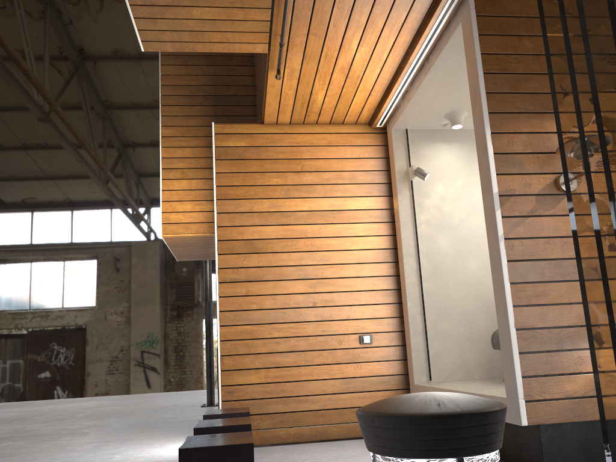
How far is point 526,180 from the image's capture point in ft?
10.7

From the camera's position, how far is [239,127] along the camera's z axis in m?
5.26

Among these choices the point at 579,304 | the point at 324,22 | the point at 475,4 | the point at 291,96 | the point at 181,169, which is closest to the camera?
the point at 579,304

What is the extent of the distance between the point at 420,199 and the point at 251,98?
2.70 metres

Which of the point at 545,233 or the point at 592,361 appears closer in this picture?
the point at 592,361

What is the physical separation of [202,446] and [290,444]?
2.46 metres

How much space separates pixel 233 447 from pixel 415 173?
332cm

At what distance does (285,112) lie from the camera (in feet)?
16.7

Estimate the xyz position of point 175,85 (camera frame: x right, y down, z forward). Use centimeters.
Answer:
(-162, -211, 653)

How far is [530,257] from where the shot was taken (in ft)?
10.4

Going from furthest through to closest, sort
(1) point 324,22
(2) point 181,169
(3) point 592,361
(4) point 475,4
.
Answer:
(2) point 181,169 → (1) point 324,22 → (4) point 475,4 → (3) point 592,361

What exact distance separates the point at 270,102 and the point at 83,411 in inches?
300

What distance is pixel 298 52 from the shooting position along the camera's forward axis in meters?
4.09

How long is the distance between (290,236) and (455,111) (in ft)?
6.31

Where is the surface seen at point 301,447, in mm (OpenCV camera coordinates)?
(-55, 1642, 4614)

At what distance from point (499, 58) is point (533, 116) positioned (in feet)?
1.43

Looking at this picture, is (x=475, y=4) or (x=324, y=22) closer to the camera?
(x=475, y=4)

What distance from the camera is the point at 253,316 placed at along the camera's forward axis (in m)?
4.93

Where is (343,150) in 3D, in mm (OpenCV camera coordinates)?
(353, -1080, 5350)

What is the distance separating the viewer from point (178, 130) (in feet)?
21.0

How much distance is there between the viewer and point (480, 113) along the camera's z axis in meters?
3.33

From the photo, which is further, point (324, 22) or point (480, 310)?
point (480, 310)

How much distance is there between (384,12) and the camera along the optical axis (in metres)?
3.66
